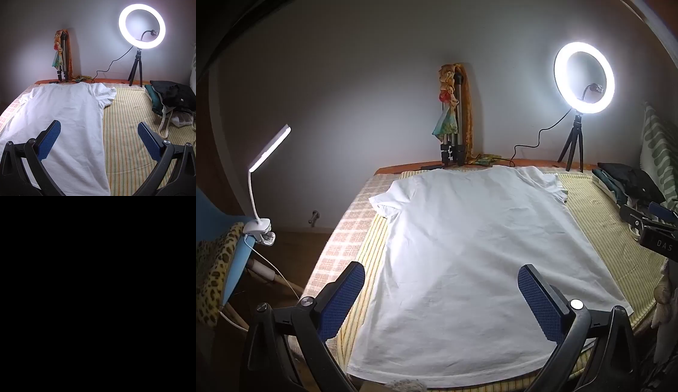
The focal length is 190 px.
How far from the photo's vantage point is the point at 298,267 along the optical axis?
74.1cm

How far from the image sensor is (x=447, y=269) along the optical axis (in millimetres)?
276

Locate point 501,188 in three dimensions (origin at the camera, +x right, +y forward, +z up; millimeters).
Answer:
(153, 436, 47)

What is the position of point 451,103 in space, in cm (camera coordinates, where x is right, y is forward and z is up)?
(3.5, 46.6, 29.8)

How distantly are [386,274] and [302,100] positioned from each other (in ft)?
2.444

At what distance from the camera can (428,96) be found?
0.511m

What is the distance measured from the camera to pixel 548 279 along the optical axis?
0.234m

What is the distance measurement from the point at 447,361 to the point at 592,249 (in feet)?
1.020

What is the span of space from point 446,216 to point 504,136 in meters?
0.389

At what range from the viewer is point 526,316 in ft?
0.653

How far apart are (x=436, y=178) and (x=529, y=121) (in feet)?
1.264

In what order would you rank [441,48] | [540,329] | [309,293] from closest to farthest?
[540,329] → [309,293] → [441,48]

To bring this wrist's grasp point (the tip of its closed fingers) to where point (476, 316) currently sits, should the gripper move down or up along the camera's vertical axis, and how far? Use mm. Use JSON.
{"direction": "down", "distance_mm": 109}

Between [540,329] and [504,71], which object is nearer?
[540,329]

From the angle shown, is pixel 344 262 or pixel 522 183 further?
pixel 522 183

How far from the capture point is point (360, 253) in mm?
329

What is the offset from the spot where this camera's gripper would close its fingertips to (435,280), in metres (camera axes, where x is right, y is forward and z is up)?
(-0.005, 0.130, -0.073)

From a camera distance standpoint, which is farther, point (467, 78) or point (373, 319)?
point (467, 78)

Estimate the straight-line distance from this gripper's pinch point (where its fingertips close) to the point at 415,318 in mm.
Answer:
145

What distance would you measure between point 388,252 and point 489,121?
0.506 meters

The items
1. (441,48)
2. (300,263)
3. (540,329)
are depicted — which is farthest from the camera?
(300,263)

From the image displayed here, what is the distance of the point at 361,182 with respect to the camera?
721 mm

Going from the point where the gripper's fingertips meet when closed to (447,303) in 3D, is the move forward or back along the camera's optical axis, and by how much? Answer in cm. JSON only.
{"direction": "forward", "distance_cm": 10.2}

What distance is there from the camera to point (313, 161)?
0.667m

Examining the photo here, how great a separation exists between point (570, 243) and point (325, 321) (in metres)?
0.366

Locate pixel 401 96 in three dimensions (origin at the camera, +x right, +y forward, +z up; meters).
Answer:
(-0.119, 0.515, 0.361)

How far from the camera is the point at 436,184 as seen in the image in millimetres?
487
